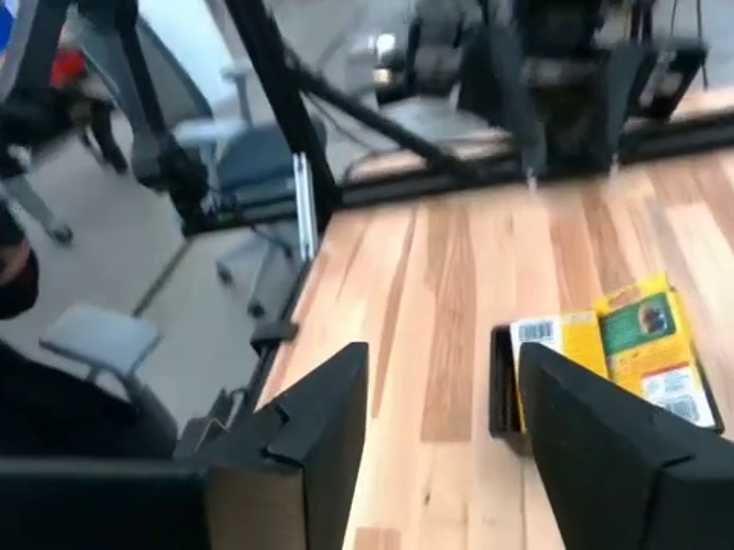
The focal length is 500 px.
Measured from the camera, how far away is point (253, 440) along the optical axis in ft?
0.209

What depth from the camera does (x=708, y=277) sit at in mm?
469

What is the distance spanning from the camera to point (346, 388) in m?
0.081

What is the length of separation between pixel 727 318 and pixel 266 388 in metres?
0.459

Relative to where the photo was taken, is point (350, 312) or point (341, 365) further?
point (350, 312)

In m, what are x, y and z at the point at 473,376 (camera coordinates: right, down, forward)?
(0.103, 0.098, 0.473)

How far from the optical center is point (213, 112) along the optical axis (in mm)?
2115

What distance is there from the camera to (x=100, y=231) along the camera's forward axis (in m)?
3.159

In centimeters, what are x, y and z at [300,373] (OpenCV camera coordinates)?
(-7.2, 10.8, 55.1)

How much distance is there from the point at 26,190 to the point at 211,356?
202.9 cm

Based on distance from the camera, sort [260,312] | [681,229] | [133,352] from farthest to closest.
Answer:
[260,312] → [133,352] → [681,229]

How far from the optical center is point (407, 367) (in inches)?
19.99

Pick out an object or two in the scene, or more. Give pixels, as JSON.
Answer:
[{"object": "black bin", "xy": [500, 384]}]

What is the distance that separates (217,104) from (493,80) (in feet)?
7.139

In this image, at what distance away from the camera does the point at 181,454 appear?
448 millimetres

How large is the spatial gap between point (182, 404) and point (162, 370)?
23.5cm

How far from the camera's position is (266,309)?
81.69 inches

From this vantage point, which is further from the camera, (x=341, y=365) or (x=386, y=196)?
(x=386, y=196)
